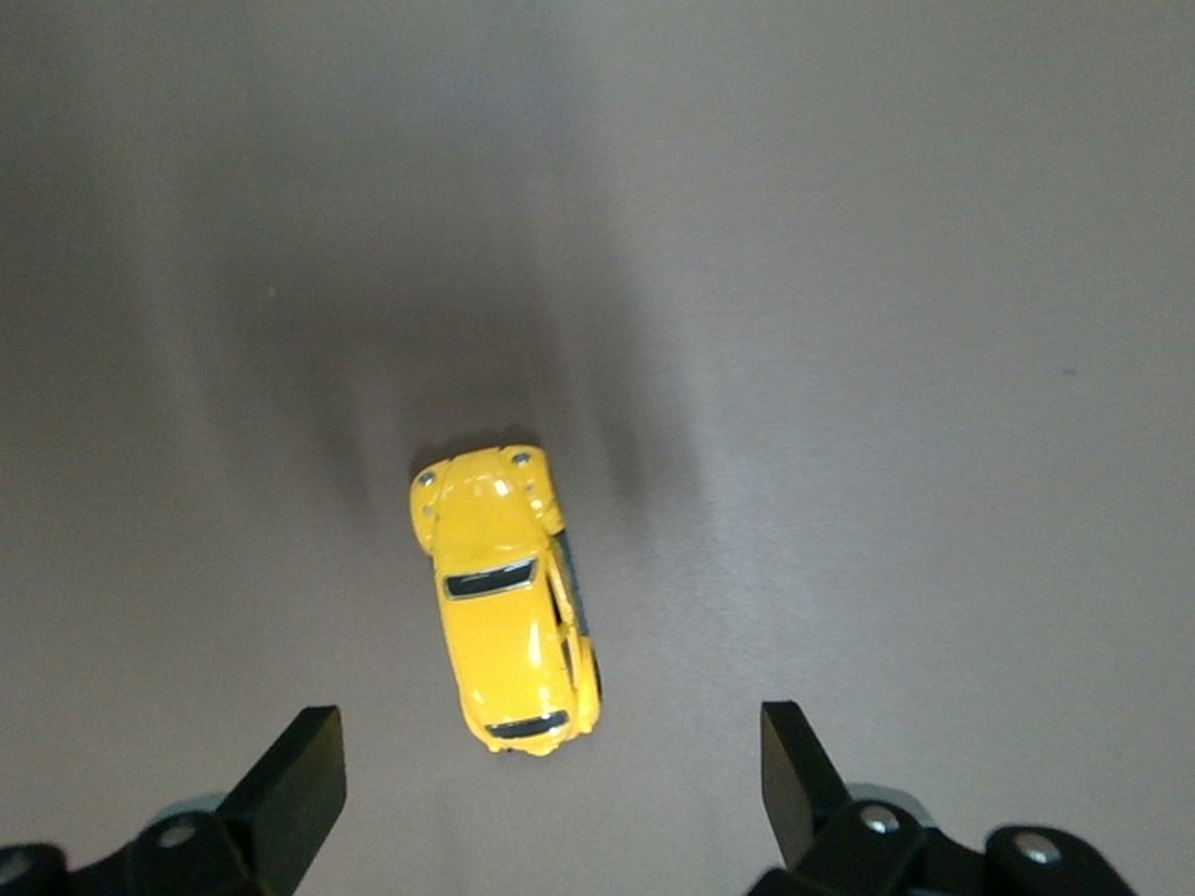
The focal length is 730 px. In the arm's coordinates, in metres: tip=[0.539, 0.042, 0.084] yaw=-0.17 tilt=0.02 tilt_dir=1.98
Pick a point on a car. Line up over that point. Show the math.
Car: at (488, 518)
Spot straight below the gripper: (566, 630)
Gap right in the picture ≈ -0.021 m
Gap up in the picture ≈ 0.035 m
Picture right, in the arm's axes = (cos(yaw), sin(yaw)) = (cos(-0.17), sin(-0.17)) = (0.986, -0.169)
Picture up, in the arm's axes = (-sin(yaw), cos(yaw)) = (0.169, 0.986)
Move = gap right × picture right + gap up × picture up = -0.021 × (0.986, -0.169) + 0.035 × (0.169, 0.986) = (-0.015, 0.038) m
New position = tip + move = (0.539, 0.042) + (-0.015, 0.038) = (0.524, 0.080) m
Length of the move = √((-0.015)² + 0.038²) = 0.041 m
Already lined up (within 0.02 m)? 0.041 ≥ 0.02, so no
